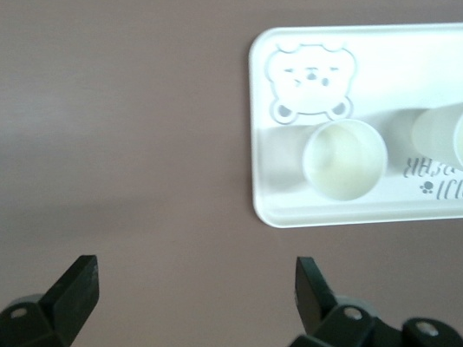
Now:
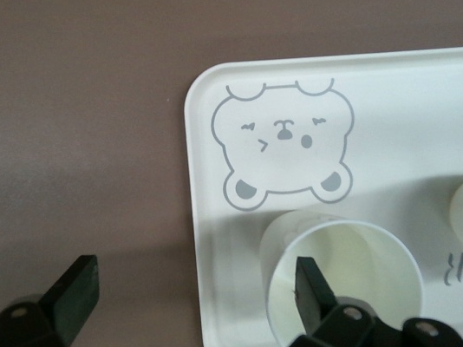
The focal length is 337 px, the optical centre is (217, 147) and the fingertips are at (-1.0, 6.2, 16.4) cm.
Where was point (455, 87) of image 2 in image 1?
[425, 50]
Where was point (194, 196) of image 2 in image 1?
[253, 113]
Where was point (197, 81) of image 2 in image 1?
[257, 39]
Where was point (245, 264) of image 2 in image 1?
[282, 157]
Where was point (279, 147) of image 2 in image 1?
[308, 85]
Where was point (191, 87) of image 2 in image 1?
[253, 42]
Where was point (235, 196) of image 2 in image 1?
[278, 115]
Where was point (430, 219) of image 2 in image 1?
[399, 136]
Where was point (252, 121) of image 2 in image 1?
[291, 67]
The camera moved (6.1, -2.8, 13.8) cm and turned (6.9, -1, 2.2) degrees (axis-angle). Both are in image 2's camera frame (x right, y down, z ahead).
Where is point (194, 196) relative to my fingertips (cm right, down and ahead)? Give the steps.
Same point in image 1: (253, 113)
Lens distortion: small
With the camera's turn undone = (253, 113) rotated by (-6.9, 1, -2.2) degrees = (258, 152)
Shift in x = 258 − 194 = 64 px
Pixels from centre = 258 − 217 = 41 px
Depth = (focal length × move right − pixels from centre × move ahead) ÷ shift = (337 × 6.1 − 41 × 13.8) ÷ 64 = (2055.7 − 565.8) ÷ 64 = 1489.9 ÷ 64 = 23.3 cm
Right of the camera = (x − centre x) × depth ÷ focal length = (194 − 217) × 23.3 ÷ 337 = -1.6 cm
Down from the camera = (y − centre y) × depth ÷ focal length = (196 − 147) × 23.3 ÷ 337 = 3.4 cm
Offset = (right, down, depth) − fingertips = (-1.6, 3.4, 23.3) − (-1.0, 6.2, 16.4) = (-0.6, -2.8, 6.9) cm
Is that point where the fingertips would close? no
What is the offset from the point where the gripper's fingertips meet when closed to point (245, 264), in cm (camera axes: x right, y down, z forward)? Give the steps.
Same point in image 1: (282, 157)
Lens distortion: small
With the camera's turn undone = (282, 157) rotated by (-6.9, 1, -2.2) degrees = (290, 195)
Shift in y = 195 − 264 = -69 px
Pixels from centre = 195 − 147 = 48 px
Depth = (focal length × move down − pixels from centre × move ahead) ÷ shift = (337 × (-2.8) − 48 × 13.8) ÷ (-69) = (-943.6 − 662.4) ÷ (-69) = -1606 ÷ (-69) = 23.3 cm
Right of the camera = (x − centre x) × depth ÷ focal length = (245 − 217) × 23.3 ÷ 337 = 1.9 cm
Down from the camera = (y − centre y) × depth ÷ focal length = (264 − 147) × 23.3 ÷ 337 = 8.1 cm
Offset = (right, down, depth) − fingertips = (1.9, 8.1, 23.3) − (-1.0, 6.2, 16.4) = (2.9, 1.9, 6.9) cm
Is that point where the fingertips would close? no
